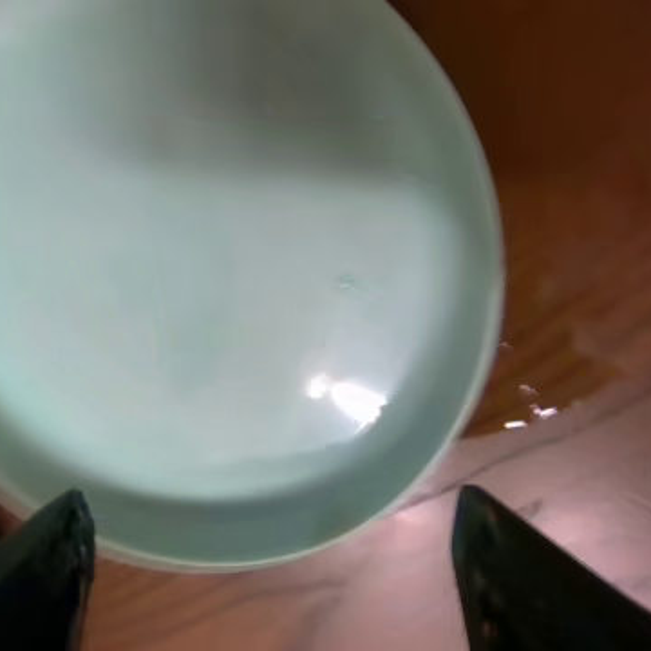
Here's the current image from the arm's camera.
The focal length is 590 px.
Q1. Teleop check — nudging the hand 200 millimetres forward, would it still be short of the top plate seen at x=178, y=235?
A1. No

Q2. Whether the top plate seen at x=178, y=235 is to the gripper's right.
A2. No

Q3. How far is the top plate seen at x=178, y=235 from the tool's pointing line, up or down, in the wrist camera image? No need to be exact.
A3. 18 millimetres up

